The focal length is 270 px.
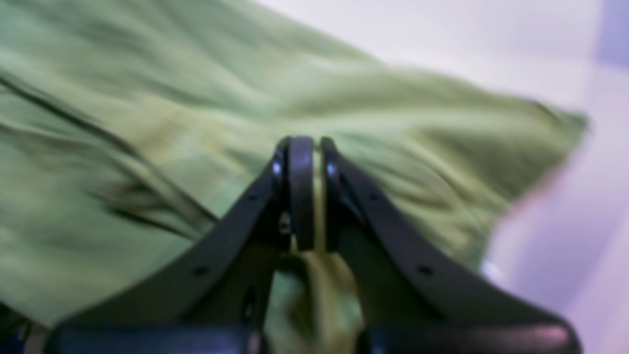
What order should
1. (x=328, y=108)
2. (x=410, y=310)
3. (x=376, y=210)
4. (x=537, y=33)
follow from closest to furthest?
1. (x=410, y=310)
2. (x=376, y=210)
3. (x=328, y=108)
4. (x=537, y=33)

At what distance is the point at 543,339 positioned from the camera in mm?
39

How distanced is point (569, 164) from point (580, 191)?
0.068 ft

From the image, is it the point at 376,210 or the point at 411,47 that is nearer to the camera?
the point at 376,210

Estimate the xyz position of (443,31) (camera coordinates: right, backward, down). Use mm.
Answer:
(79, -166, -91)

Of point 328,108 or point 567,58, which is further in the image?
point 567,58

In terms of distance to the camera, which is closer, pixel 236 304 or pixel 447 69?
pixel 236 304

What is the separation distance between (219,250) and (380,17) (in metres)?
0.159

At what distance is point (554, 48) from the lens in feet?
0.593

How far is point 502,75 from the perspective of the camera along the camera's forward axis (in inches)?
6.82

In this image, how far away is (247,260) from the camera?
68 millimetres

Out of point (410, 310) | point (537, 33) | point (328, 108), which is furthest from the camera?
point (537, 33)

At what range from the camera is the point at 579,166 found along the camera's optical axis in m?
0.183

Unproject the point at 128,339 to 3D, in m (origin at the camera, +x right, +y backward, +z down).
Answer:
(-0.026, -0.038, 0.023)

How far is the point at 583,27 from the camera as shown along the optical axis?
0.608ft

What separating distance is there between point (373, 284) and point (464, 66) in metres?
0.158

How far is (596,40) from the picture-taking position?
0.614 ft

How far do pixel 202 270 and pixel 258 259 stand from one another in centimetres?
2.1

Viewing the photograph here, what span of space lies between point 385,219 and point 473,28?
16.5cm

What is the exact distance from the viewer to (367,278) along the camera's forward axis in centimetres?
7.7

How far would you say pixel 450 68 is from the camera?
0.167 metres

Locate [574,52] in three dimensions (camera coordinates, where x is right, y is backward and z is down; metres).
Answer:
(0.180, -0.184, -0.087)

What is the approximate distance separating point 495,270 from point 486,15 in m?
0.163
